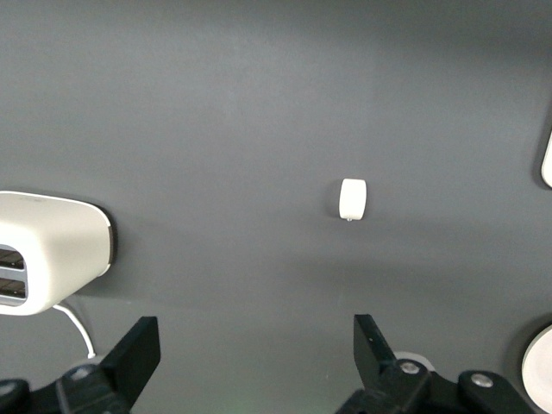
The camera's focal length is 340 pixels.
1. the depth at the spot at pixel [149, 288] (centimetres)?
61 cm
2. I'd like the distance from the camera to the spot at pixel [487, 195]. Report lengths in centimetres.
52 cm
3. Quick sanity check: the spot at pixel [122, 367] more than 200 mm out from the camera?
no
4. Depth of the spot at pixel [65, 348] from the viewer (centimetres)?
66 cm
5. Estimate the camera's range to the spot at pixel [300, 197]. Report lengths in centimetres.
55 cm
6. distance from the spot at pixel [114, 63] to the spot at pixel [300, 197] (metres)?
0.36 m
